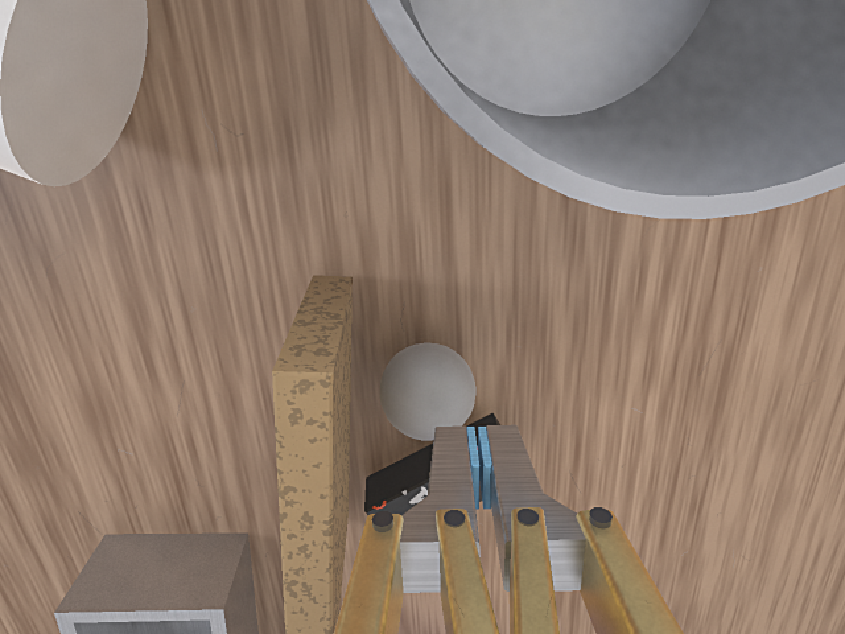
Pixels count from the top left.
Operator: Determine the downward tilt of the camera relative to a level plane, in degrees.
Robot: 67 degrees
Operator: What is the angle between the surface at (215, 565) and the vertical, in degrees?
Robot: 0 degrees
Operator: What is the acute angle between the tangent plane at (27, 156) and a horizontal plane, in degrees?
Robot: 90 degrees
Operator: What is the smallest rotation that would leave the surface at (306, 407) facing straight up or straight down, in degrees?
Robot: 0 degrees
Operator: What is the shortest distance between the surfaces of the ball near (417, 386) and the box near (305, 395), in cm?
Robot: 1.1 cm
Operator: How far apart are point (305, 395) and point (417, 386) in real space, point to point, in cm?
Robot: 5.4 cm
